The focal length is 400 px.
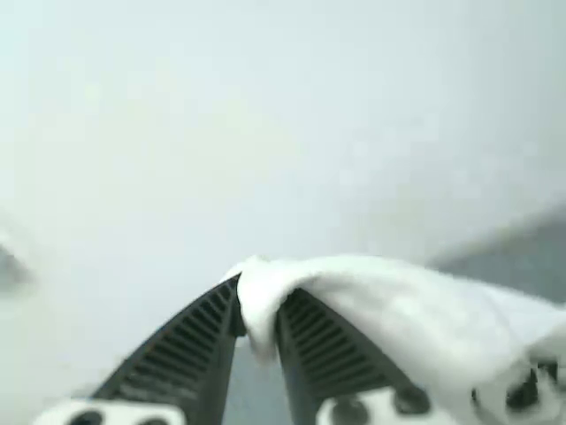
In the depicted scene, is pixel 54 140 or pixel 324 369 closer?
pixel 324 369

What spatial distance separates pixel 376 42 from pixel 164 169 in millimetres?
265

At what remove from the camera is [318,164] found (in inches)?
18.95

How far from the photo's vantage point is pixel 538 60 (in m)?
0.440

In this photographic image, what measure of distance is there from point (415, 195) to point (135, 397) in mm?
495

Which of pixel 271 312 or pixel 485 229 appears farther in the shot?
pixel 485 229

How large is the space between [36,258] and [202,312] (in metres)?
0.445

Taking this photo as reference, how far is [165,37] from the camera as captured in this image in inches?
15.24

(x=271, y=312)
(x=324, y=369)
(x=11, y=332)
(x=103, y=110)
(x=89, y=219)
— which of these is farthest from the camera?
(x=11, y=332)

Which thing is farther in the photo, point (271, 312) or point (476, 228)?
point (476, 228)

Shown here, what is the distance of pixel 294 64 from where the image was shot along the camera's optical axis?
1.367 ft

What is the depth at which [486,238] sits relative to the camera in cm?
55.4

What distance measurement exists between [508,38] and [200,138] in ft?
1.136

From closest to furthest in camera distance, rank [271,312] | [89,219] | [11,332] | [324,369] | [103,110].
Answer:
[324,369]
[271,312]
[103,110]
[89,219]
[11,332]

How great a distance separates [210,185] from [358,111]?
0.191m

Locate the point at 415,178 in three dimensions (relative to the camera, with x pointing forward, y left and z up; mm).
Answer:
(512, -171, 45)

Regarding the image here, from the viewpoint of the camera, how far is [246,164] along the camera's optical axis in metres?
0.462

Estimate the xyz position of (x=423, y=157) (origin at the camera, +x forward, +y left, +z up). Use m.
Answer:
(0.496, -0.175, 0.070)

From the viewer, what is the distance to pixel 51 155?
423 mm

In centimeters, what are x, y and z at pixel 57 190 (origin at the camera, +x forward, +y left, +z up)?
(44.1, 24.8, 2.5)

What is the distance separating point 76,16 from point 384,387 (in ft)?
1.364

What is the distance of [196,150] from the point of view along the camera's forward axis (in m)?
0.445

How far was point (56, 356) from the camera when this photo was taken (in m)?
0.544
